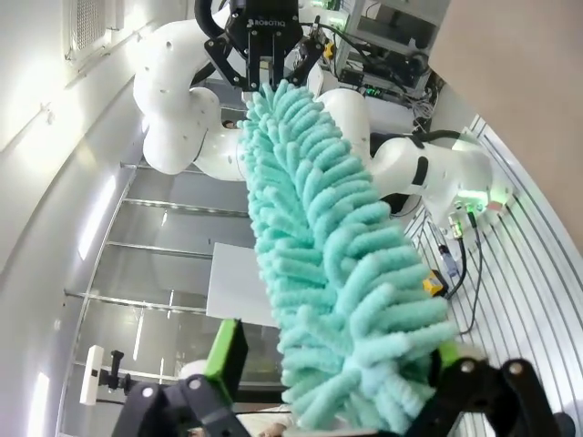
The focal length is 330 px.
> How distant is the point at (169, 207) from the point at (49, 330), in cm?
181.1 cm.
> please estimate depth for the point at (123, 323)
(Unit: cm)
268.2 cm.
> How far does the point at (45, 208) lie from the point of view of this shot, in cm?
210.6 cm.
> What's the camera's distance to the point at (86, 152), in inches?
104.5 in.
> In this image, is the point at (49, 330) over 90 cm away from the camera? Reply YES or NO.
YES.
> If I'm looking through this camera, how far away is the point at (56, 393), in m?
1.986 m.
